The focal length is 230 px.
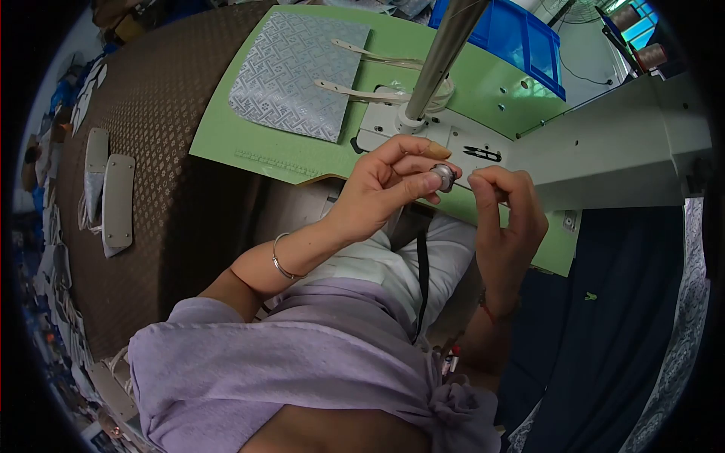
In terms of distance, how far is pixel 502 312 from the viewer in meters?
0.205

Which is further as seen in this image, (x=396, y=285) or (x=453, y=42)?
(x=396, y=285)

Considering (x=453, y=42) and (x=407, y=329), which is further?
(x=407, y=329)

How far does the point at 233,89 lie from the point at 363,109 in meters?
0.302

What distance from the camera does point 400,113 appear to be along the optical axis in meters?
0.441

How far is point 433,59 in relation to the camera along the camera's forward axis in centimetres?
24.0

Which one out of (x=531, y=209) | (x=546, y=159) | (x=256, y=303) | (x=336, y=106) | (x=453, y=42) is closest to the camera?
(x=531, y=209)

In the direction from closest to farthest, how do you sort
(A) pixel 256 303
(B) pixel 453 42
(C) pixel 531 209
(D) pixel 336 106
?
(C) pixel 531 209, (B) pixel 453 42, (A) pixel 256 303, (D) pixel 336 106

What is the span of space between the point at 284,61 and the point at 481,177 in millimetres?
476

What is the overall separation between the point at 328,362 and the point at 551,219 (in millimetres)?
671

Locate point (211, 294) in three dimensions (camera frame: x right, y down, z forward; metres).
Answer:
(-0.214, 0.094, 0.255)

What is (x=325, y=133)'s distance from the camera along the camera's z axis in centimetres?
45.6

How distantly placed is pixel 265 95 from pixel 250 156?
0.166 metres

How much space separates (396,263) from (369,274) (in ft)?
0.276

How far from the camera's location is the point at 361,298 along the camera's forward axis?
37.6 cm

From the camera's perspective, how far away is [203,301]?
0.677 ft

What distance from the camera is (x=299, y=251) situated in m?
0.257

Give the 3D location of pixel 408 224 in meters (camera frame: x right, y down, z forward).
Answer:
(0.221, -0.007, 1.260)

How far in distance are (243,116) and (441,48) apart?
42.7cm

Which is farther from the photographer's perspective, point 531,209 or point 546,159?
point 546,159

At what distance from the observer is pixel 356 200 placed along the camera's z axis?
210 mm

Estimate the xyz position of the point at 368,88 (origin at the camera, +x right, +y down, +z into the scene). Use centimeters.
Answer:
(-0.1, -34.1, 50.8)

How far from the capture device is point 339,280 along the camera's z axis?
39.7 centimetres
